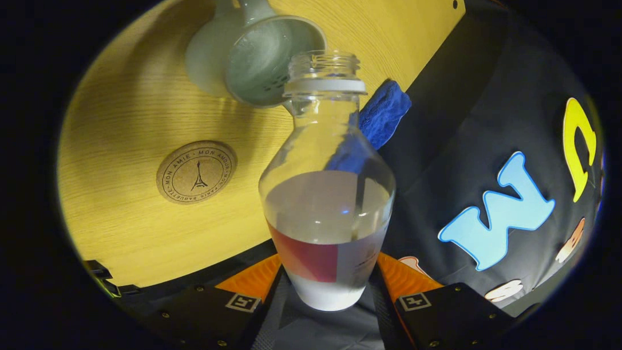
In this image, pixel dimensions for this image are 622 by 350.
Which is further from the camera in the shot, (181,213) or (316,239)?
(181,213)

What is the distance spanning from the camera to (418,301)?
0.056m

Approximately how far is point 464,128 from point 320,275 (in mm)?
482

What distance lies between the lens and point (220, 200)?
283mm

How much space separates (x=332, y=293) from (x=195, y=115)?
0.687 ft

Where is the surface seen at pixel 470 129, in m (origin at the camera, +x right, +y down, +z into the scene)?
(0.391, -0.131, 0.308)

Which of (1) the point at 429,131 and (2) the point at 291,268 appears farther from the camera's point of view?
(1) the point at 429,131

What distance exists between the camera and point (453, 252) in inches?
14.98

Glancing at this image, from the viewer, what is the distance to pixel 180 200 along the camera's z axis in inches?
8.11

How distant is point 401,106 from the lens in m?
0.382

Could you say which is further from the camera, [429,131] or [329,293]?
[429,131]

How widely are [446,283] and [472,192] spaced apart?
0.402 m

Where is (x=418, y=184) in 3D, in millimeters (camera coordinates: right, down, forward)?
(285, 30, 428)

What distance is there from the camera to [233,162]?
0.778 feet

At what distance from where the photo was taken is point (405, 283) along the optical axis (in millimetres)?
80

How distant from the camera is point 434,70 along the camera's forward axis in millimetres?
324

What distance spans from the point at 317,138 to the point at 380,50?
28.4cm
